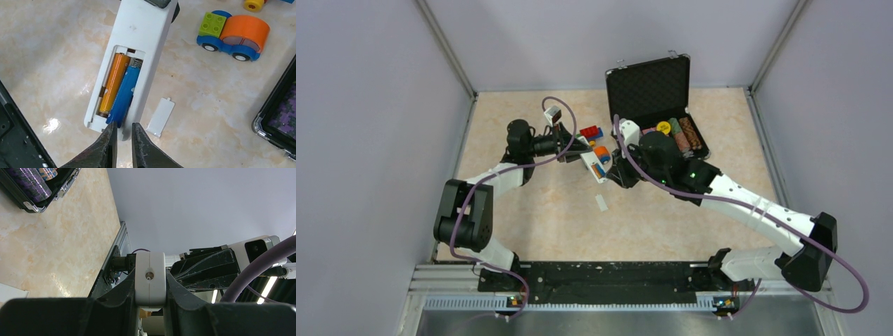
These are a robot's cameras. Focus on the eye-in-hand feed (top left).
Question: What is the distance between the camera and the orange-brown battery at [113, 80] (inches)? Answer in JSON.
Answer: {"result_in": 6.2}

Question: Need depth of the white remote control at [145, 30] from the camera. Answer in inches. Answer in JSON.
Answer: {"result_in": 6.2}

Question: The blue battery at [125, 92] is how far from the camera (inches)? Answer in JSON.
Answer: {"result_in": 6.1}

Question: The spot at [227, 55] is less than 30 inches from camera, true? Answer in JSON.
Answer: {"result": true}

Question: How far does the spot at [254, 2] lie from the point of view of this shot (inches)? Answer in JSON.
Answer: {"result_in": 14.6}

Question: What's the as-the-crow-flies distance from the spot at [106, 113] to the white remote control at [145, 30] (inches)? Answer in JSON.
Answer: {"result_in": 2.5}

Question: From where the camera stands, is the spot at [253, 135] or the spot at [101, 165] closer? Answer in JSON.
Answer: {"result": "spot at [101, 165]"}

